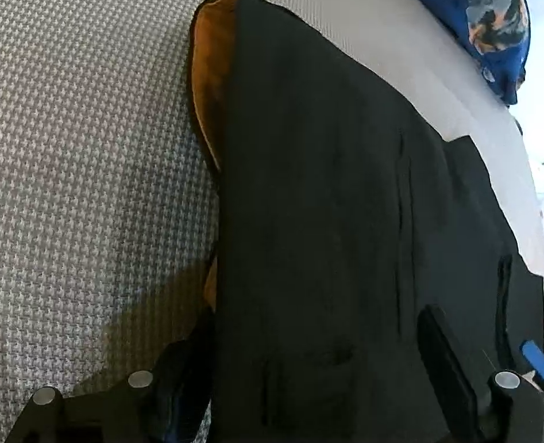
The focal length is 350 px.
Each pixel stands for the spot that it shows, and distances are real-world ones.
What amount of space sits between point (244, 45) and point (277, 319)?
0.290 feet

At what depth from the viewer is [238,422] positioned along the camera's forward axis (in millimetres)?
85

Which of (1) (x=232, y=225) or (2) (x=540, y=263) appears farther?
(2) (x=540, y=263)

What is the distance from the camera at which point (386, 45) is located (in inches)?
10.48

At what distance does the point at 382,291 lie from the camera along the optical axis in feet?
0.49

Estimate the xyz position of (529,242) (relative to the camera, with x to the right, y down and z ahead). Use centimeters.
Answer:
(46.0, 4.0, 51.1)

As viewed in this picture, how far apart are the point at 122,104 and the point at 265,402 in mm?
107

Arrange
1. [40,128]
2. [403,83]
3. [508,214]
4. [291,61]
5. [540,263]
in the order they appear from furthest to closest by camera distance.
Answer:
[540,263], [508,214], [403,83], [291,61], [40,128]

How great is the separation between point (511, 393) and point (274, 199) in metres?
0.09

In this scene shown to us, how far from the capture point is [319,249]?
4.86 inches

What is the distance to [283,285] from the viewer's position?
10.9 cm

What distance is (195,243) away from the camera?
122mm

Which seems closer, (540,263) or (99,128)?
(99,128)

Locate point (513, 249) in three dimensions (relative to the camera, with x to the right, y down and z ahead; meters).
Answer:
(0.286, 0.035, 0.350)

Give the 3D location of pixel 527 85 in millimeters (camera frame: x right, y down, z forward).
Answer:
(651, -359, 690)

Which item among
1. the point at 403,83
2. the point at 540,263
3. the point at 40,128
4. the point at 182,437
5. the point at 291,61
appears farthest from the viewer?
the point at 540,263

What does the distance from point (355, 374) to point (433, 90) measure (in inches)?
12.00

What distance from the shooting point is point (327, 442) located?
0.345 feet

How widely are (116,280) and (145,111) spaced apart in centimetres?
6.0

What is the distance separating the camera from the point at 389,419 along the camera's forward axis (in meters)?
0.14

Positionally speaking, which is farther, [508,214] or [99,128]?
[508,214]

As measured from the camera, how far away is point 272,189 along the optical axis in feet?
0.36

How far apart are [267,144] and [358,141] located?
5.4cm
